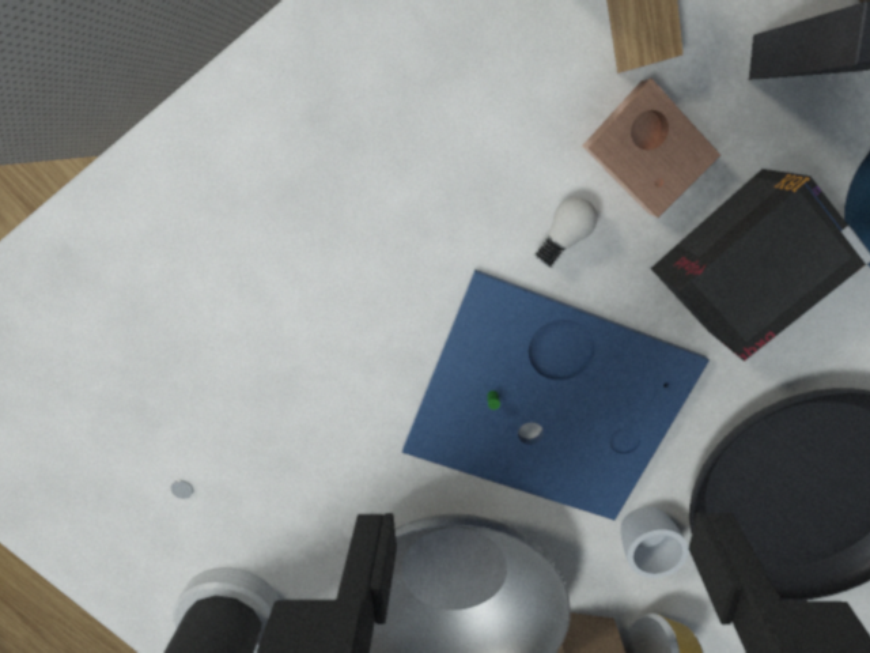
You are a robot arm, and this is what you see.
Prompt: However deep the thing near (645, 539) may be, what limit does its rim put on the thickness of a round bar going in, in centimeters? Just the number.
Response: 4.0

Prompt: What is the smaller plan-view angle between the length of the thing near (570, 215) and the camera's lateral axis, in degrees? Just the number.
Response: 56

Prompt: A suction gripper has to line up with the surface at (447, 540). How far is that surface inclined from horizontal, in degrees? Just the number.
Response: 0

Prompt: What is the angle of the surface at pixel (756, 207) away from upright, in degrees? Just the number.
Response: 0

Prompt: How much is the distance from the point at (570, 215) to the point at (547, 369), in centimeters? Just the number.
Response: 12.3

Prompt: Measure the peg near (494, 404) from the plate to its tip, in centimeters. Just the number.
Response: 1.4

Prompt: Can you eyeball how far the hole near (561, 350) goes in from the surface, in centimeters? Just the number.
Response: 0.7

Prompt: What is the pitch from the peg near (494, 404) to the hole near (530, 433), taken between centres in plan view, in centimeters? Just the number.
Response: 4.5

